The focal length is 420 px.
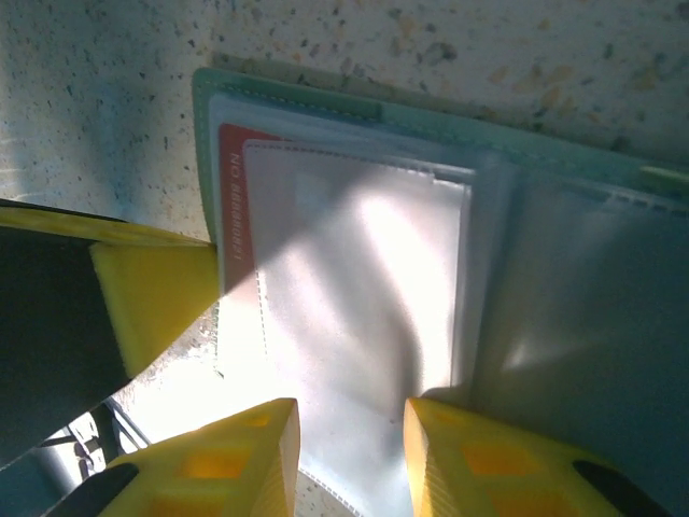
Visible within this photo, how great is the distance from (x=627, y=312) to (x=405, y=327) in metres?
0.040

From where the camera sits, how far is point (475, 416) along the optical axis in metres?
0.079

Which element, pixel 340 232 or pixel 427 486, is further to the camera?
pixel 340 232

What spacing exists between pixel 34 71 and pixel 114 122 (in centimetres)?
7.3

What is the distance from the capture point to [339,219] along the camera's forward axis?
0.091 metres

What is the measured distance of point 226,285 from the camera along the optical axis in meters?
0.128

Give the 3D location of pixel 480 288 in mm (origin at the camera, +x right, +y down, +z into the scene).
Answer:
(24, 5, 76)

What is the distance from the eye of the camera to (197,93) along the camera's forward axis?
0.388ft

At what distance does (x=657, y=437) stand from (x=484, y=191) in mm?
48

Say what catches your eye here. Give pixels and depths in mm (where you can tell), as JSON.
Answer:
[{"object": "clear sleeve", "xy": [355, 259]}, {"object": "red-edged credit card", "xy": [236, 205], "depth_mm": 112}]

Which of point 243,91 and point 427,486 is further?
point 243,91

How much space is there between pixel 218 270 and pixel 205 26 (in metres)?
0.066

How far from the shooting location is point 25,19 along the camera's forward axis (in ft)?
0.586

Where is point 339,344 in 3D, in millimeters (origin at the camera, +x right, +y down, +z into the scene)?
(-2, 20, 105)

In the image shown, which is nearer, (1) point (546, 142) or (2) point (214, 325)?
(1) point (546, 142)

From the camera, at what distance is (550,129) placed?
0.065 m

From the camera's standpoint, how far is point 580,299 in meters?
0.067

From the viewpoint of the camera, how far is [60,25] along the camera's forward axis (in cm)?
15.9
